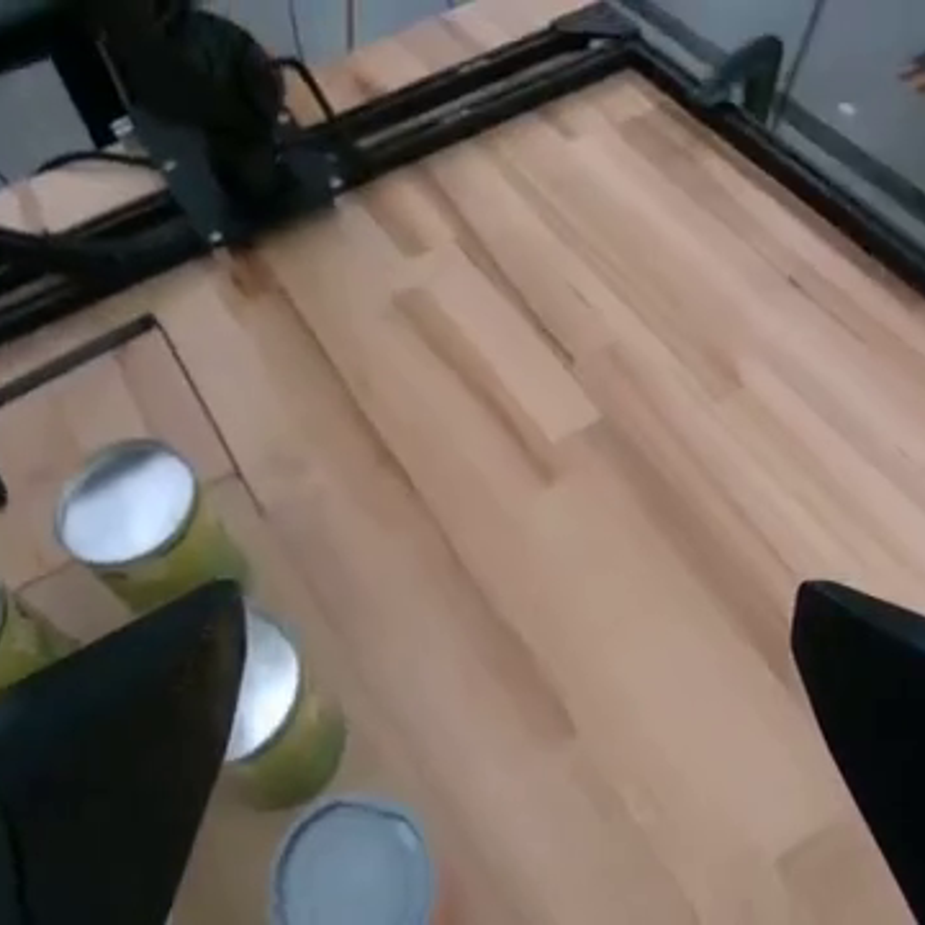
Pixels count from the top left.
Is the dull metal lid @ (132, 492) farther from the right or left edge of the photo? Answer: right
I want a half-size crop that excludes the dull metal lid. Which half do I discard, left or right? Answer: left
